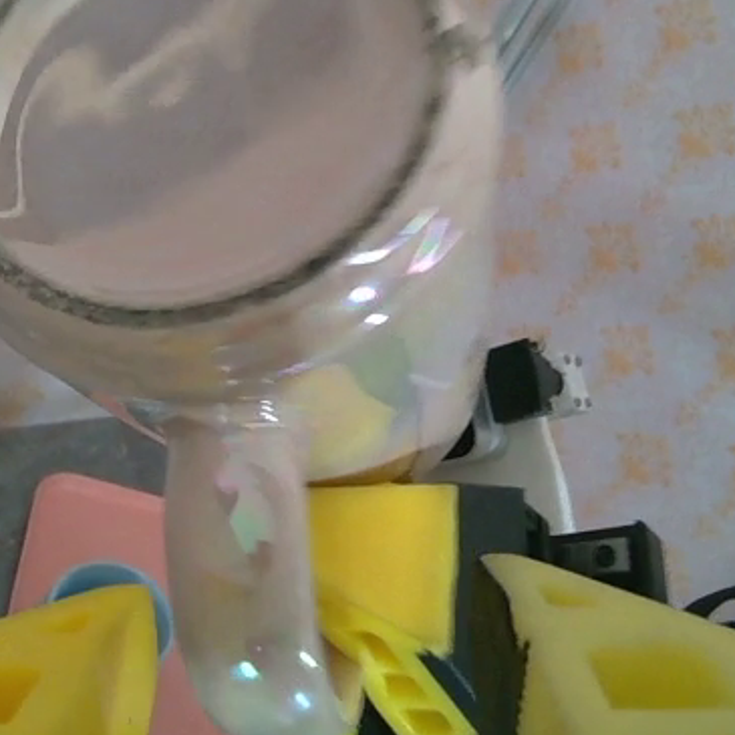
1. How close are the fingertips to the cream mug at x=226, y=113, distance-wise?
62 mm.
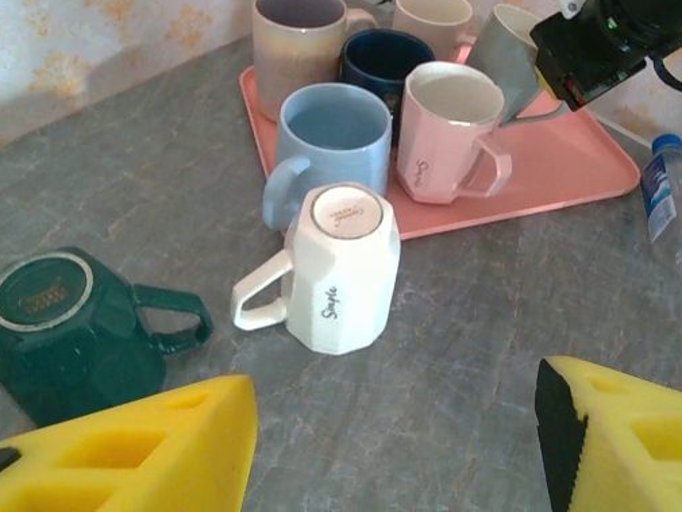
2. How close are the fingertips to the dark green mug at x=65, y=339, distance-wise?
234 mm.
